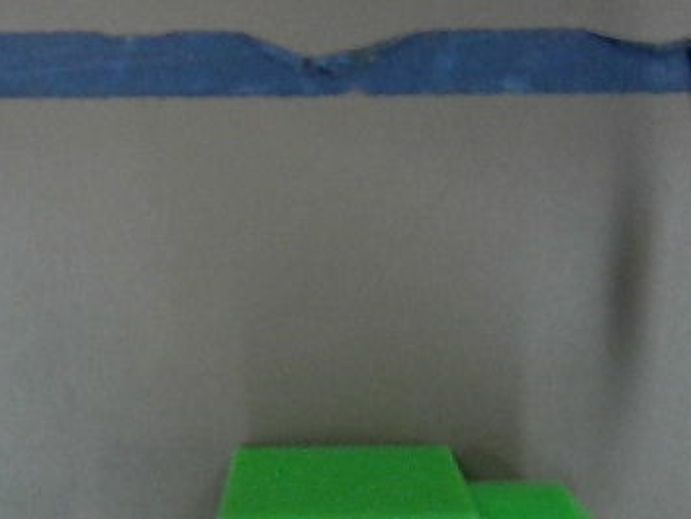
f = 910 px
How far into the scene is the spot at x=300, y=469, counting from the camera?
146 millimeters
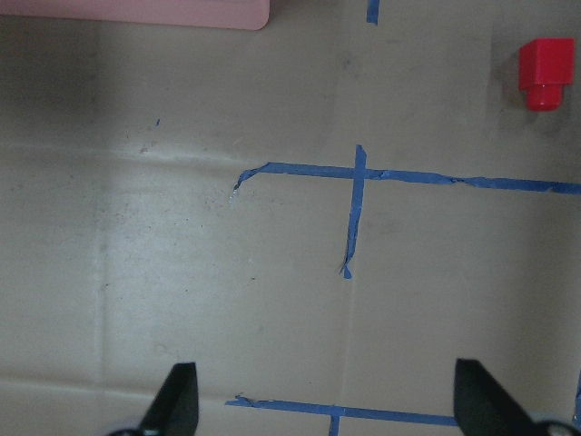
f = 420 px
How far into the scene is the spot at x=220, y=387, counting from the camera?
435 millimeters
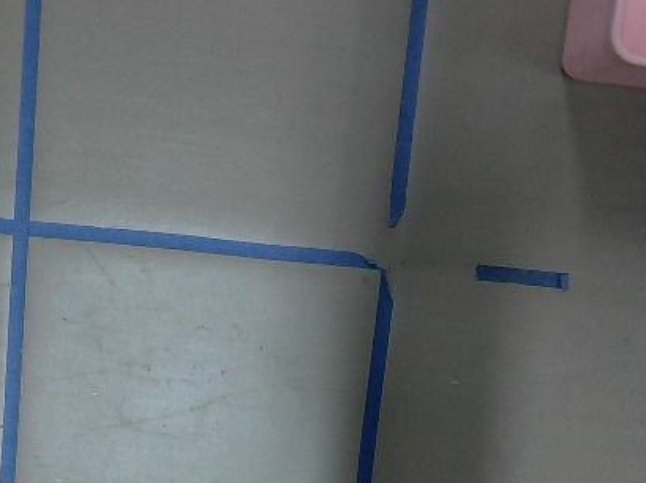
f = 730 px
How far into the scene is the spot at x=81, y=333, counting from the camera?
474 millimeters
